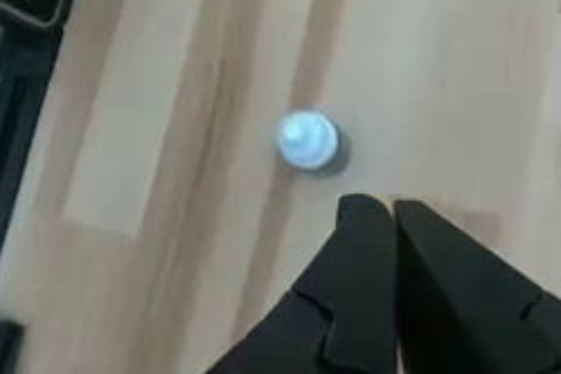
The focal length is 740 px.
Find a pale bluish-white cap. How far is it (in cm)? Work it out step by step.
Pixel: (309, 140)
Endpoints: (278, 140), (339, 140)
Size in pixels = 339 - 278 = 61 px
Actual size ≈ 2.0 cm
Distance from the camera = focal length * actual size / size in pixels = 740 * 2.0 / 61 = 24.3 cm
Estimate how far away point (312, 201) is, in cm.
26.0
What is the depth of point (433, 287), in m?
0.078
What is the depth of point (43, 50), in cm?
28.9
